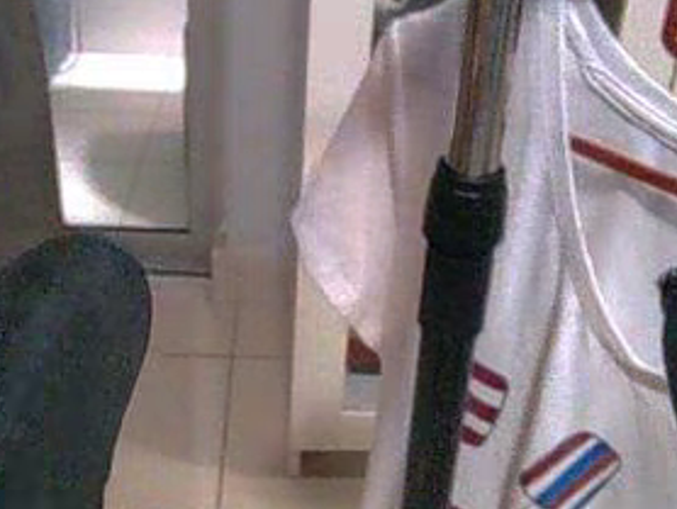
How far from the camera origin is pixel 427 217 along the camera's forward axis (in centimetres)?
39.6

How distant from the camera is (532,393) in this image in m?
0.473

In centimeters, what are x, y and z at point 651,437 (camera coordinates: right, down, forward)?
(14.3, 8.4, 45.7)

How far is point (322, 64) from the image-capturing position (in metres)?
0.933

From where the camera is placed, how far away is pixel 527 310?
0.460 m

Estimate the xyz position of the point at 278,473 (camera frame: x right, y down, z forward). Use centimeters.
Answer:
(-7.1, 26.1, 118.7)

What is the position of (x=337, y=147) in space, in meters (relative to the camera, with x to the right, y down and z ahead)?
(-0.001, -0.056, 0.512)

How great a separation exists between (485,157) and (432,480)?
0.165 meters

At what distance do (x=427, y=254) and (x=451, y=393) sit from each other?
0.068 m

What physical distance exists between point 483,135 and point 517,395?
16.3 centimetres

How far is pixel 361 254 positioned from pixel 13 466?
17.92 inches

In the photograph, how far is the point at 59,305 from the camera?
82 mm

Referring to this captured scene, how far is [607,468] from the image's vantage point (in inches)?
18.52

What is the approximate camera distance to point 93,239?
9.6 cm

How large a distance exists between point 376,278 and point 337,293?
1.04 inches

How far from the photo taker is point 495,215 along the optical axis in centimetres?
38.5

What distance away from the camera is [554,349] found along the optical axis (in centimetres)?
45.4

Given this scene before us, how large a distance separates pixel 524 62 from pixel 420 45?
0.059 metres
